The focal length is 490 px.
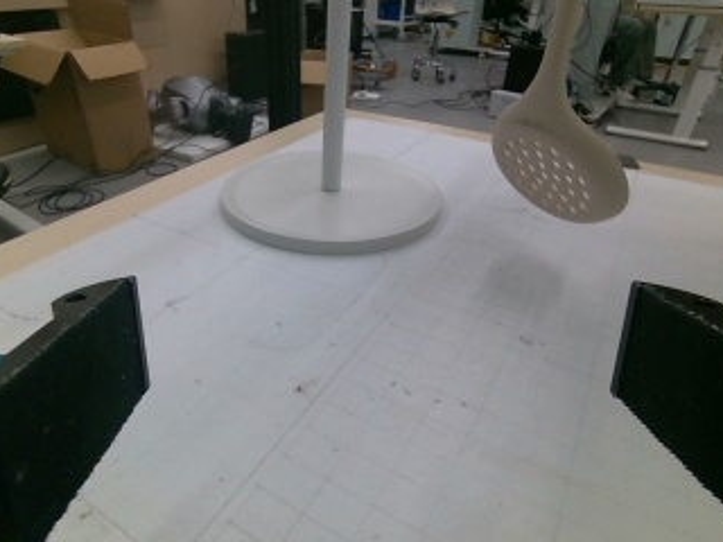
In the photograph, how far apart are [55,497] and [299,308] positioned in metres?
0.27

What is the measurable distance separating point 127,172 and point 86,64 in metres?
0.47

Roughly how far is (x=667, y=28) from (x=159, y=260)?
13.969ft

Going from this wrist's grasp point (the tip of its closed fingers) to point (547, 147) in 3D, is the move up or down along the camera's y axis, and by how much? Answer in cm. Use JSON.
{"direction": "up", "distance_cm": 9.0}

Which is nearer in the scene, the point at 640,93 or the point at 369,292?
the point at 369,292

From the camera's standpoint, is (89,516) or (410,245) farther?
(410,245)

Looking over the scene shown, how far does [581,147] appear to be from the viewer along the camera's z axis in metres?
0.32

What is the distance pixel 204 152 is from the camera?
2.31 m

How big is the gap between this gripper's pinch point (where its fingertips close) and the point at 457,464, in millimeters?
157

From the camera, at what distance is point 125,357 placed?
8.3cm

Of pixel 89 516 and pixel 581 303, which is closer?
pixel 89 516

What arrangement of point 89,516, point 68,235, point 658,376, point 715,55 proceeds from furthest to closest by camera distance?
point 715,55 > point 68,235 > point 89,516 > point 658,376

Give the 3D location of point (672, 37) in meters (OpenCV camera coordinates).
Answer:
(2.168, -1.640, 3.556)

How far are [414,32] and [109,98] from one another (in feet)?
10.20

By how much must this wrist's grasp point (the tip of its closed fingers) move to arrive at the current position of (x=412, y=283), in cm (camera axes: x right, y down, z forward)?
(3.5, 0.2, 25.4)

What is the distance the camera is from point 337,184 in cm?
46.9

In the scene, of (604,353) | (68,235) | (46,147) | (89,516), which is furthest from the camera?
(46,147)

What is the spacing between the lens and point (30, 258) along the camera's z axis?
368mm

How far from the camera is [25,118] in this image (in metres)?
2.18

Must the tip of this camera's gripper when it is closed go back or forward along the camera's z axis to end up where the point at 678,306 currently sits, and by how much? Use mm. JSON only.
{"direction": "back", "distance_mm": 35}

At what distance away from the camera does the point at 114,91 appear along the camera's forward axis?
194.6 centimetres

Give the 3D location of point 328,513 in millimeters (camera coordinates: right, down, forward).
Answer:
(-14, 105, 211)

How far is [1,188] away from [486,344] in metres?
1.10

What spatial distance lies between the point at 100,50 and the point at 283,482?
2069 mm

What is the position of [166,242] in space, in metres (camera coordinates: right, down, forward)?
(-0.163, -0.024, 0.398)

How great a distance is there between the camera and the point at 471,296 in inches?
14.16

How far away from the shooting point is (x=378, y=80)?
12.046 ft
